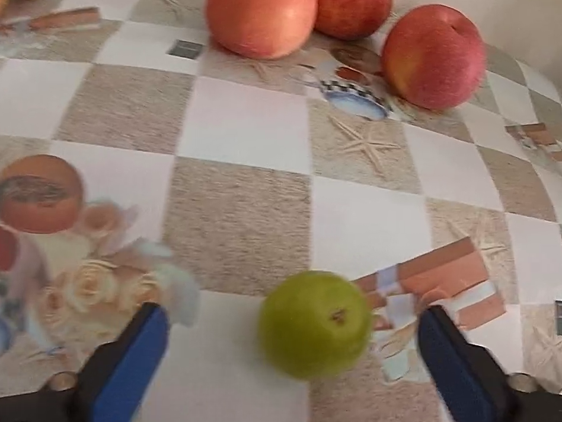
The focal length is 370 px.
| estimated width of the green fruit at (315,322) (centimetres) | 3.6 |
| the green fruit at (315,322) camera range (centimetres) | 10.2 |
